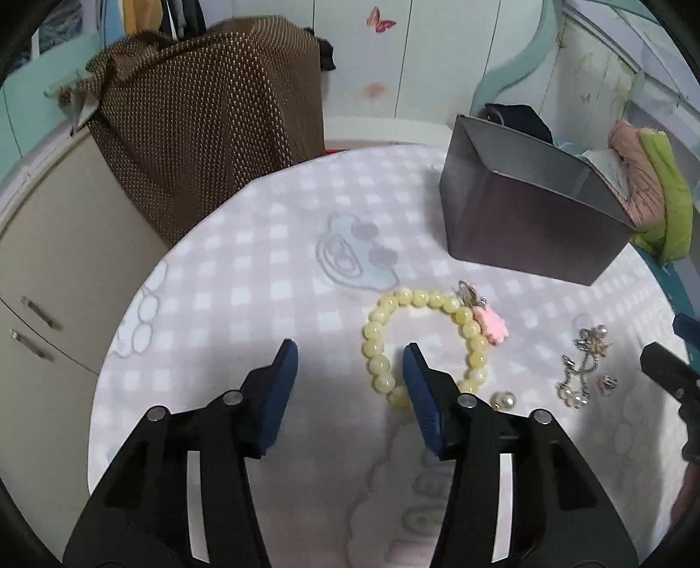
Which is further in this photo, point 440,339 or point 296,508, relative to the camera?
point 440,339

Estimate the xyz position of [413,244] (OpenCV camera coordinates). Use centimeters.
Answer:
(4.1, -2.4, 17.3)

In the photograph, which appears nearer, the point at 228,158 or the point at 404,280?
the point at 404,280

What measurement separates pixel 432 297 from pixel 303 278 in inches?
2.92

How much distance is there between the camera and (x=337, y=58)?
85.6cm

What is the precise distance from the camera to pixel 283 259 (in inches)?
6.33

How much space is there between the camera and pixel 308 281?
152 mm

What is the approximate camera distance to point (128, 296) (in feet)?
1.85

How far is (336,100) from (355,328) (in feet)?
4.05

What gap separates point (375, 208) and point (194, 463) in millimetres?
196

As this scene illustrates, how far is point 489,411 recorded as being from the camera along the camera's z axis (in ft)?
0.22

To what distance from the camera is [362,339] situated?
0.435 ft

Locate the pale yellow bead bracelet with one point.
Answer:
(420, 302)

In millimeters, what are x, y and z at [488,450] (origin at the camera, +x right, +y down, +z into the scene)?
(35, 43, 52)

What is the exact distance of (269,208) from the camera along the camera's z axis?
18.9cm

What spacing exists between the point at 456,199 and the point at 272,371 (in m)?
0.15

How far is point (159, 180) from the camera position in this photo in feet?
1.72

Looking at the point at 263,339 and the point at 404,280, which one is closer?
the point at 263,339
